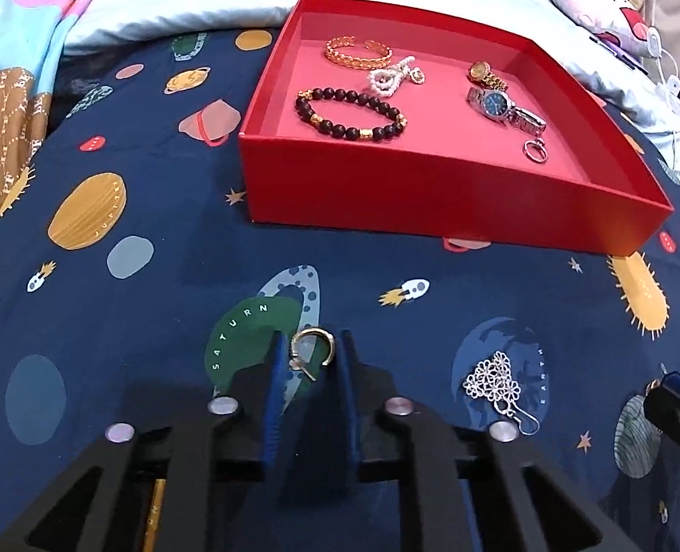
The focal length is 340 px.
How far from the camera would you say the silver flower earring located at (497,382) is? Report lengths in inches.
That's 5.0 inches.
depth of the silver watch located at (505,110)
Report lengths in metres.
Looks like 0.218 metres.
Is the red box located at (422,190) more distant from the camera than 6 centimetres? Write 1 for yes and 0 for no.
1
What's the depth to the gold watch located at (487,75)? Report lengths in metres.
Around 0.247 metres.
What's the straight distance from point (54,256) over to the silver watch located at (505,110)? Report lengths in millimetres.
Approximately 312 millimetres.
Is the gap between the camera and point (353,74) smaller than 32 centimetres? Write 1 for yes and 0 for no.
1
